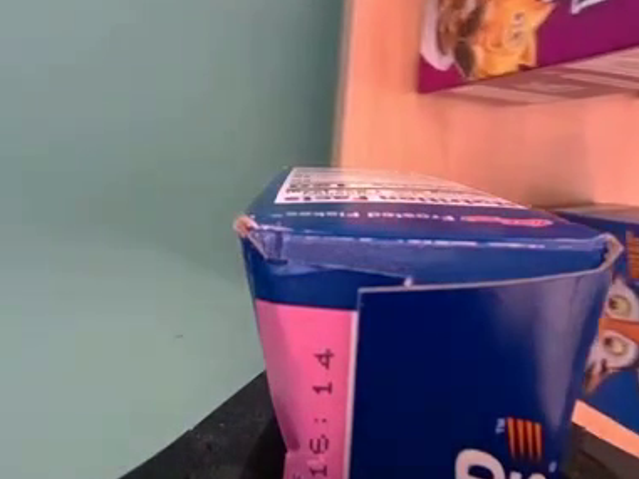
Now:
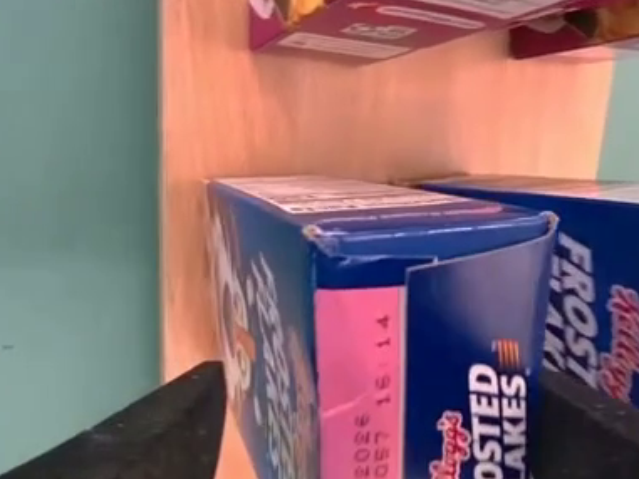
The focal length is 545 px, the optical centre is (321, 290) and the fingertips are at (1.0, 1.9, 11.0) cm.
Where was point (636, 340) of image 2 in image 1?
out of view
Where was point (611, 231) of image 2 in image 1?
out of view
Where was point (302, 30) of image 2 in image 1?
[482, 84]
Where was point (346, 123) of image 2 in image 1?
[488, 153]
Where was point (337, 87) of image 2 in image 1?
[484, 124]
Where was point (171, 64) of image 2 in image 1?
[353, 103]
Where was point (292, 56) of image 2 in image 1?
[451, 98]
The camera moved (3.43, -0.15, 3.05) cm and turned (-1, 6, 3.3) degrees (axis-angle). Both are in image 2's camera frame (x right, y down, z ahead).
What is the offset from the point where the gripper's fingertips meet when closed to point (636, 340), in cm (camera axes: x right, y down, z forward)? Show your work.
In image 1: out of view, so can't triangulate
Depth ≈ 12.2 cm
Right of the camera = (x − centre x) × depth ÷ focal length = (636 − 321) × 12.2 ÷ 545 = 7.1 cm
Down from the camera = (y − centre y) × depth ÷ focal length = (340 − 290) × 12.2 ÷ 545 = 1.1 cm
Offset = (right, down, depth) − fingertips = (7.1, 1.1, 12.2) − (1.0, 1.9, 11.0) = (6.1, -0.8, 1.2) cm
Is that point where the fingertips would close? no
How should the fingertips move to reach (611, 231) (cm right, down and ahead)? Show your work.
In image 1: out of view, so can't triangulate
Depth ≈ 12.4 cm
Right of the camera = (x − centre x) × depth ÷ focal length = (611 − 321) × 12.4 ÷ 545 = 6.6 cm
Down from the camera = (y − centre y) × depth ÷ focal length = (231 − 290) × 12.4 ÷ 545 = -1.3 cm
Offset = (right, down, depth) − fingertips = (6.6, -1.3, 12.4) − (1.0, 1.9, 11.0) = (5.6, -3.2, 1.4) cm
Is that point where the fingertips would close? no
